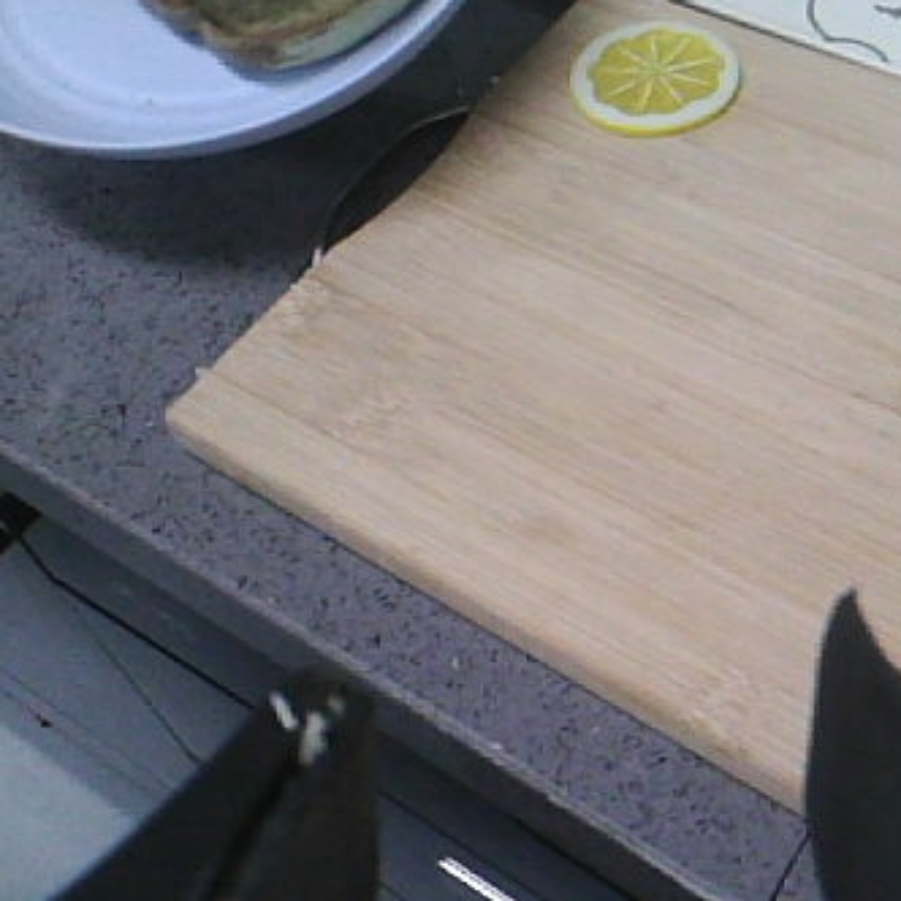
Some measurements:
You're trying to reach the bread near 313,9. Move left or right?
Left, as far as I can tell.
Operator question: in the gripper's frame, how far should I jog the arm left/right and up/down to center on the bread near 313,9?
The gripper should go 8.1 centimetres to the left and 3.6 centimetres up.
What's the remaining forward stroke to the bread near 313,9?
The bread near 313,9 is 33.1 centimetres ahead.
